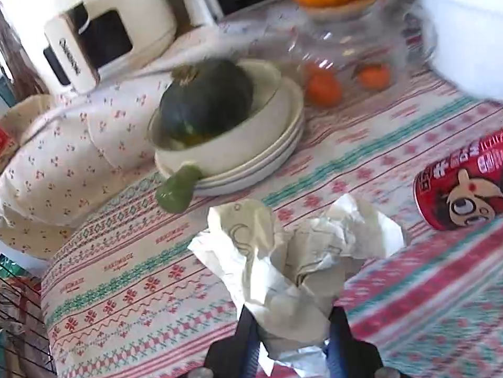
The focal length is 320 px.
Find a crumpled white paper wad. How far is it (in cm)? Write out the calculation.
Pixel: (301, 266)
Endpoints: (207, 215), (336, 300)
Size in the image = √((336 - 207)² + (300 - 215)²) = 154 px
Real size ≈ 5.9 cm
Distance from the camera = focal length · real size / size in the image = 320 · 5.9 / 154 = 12.3 cm
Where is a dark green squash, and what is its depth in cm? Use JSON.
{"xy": [207, 101], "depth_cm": 26.7}
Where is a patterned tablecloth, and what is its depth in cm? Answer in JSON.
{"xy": [464, 350], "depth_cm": 18.8}
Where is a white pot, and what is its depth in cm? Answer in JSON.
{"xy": [501, 19], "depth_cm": 20.3}
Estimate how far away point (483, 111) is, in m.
0.30
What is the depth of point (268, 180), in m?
0.31
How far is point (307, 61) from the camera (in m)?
0.30
